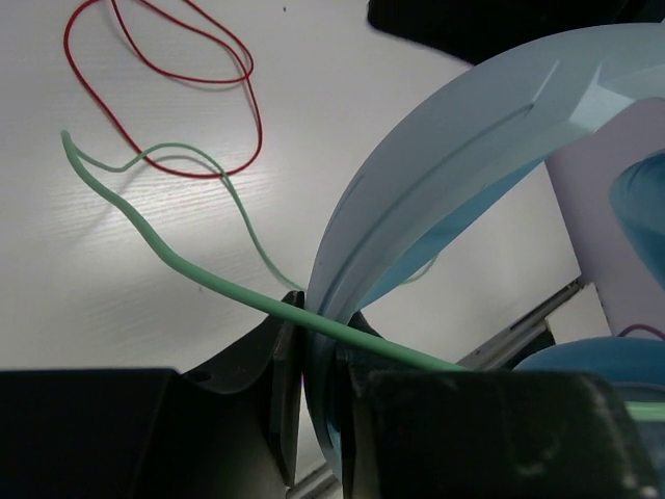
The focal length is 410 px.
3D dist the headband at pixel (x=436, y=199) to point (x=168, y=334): 0.304 metres.
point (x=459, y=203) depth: 0.086 metres.
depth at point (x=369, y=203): 0.096 metres.
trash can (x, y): Not found.
